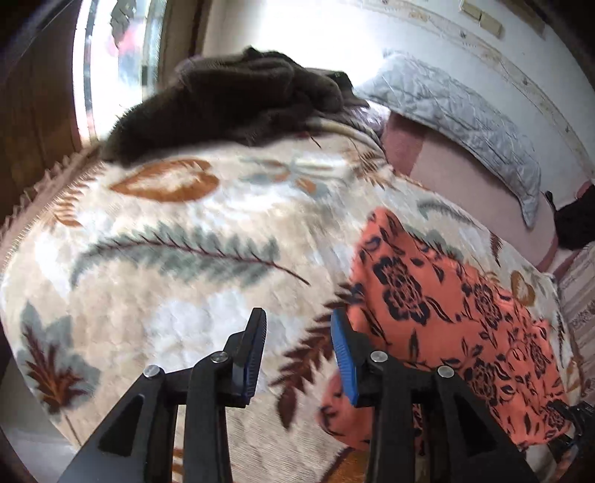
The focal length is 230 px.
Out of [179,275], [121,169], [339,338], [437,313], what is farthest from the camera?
[121,169]

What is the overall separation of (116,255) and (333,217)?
25.7 cm

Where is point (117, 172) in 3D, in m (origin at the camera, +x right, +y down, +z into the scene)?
(-0.277, -0.129, 0.254)

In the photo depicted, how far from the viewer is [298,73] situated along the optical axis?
420 mm

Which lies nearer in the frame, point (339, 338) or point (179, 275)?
point (339, 338)

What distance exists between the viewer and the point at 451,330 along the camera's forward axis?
199 millimetres

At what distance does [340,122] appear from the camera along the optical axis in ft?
1.659

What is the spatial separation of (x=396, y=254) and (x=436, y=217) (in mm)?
237

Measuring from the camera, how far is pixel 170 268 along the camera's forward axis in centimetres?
18.8

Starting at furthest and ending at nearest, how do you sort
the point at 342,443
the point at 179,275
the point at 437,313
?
the point at 437,313, the point at 179,275, the point at 342,443

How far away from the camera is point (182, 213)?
23.5 centimetres

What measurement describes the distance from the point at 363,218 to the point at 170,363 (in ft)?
0.960

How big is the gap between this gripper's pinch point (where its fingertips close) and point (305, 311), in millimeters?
67

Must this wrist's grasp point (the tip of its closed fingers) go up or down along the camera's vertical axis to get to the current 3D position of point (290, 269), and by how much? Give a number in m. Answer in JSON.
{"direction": "up", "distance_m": 0.022}

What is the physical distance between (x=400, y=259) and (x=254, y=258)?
0.536 ft

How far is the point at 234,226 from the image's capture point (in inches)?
9.40

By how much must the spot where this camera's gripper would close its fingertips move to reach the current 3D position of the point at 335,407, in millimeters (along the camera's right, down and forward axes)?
(28, 72, 3)

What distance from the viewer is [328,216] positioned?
27.8 cm

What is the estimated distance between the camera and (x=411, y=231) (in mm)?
337

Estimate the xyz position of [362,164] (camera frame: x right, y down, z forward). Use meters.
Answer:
(0.133, -0.184, 0.422)

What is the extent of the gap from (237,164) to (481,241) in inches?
21.13

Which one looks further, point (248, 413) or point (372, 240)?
point (372, 240)

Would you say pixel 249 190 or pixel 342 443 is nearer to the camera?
pixel 342 443

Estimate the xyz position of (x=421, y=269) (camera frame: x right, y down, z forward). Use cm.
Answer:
(15.3, 1.7, 24.8)

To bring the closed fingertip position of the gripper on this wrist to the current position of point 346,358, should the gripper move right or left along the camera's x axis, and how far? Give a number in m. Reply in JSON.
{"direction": "right", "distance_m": 0.019}

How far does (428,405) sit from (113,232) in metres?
0.294

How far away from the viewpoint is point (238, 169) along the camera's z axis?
31.6 cm
